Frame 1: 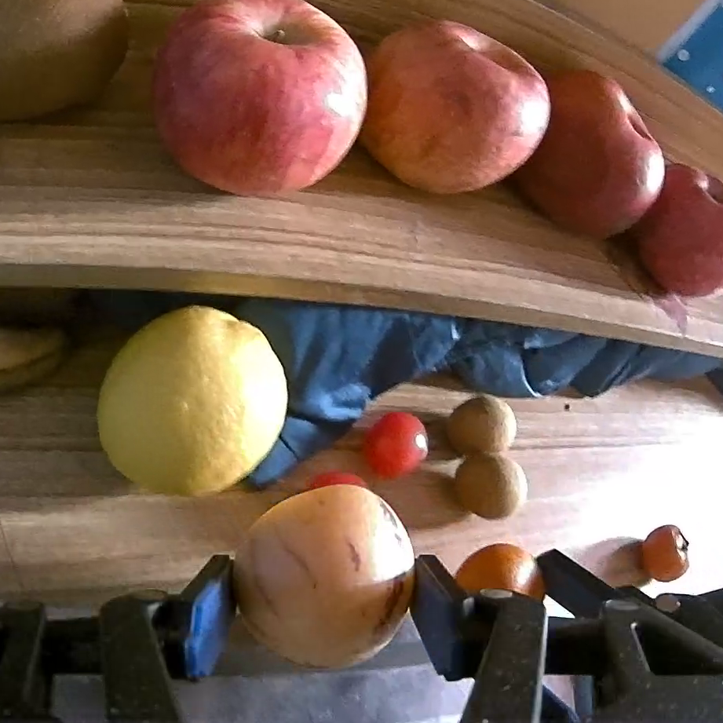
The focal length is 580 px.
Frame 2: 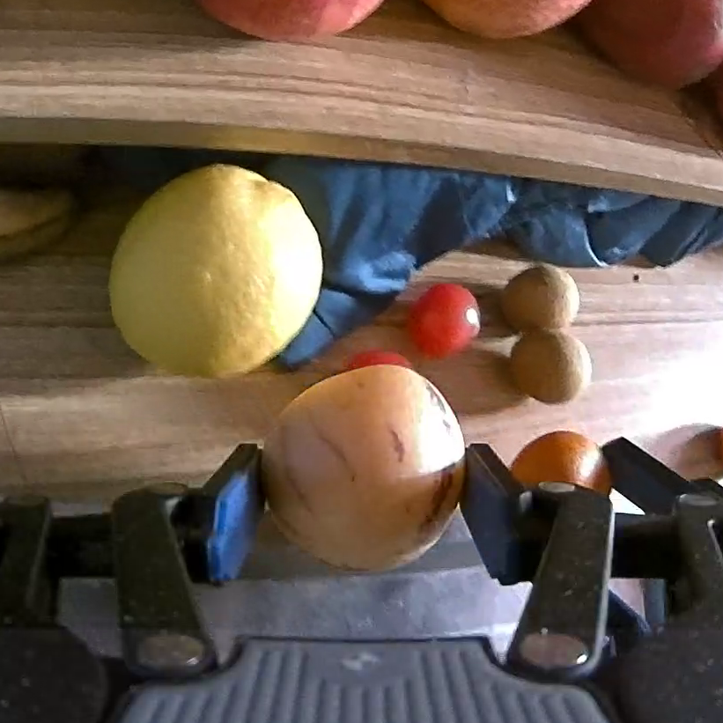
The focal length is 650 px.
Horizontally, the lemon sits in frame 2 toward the left.
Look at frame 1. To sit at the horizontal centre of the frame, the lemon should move right.
